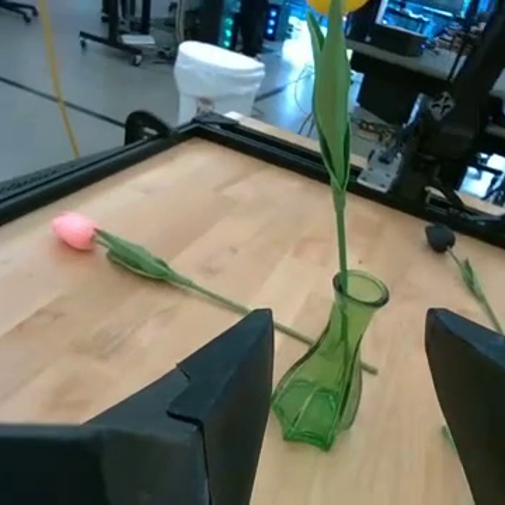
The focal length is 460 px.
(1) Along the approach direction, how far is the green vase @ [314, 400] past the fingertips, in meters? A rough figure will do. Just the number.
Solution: 0.17
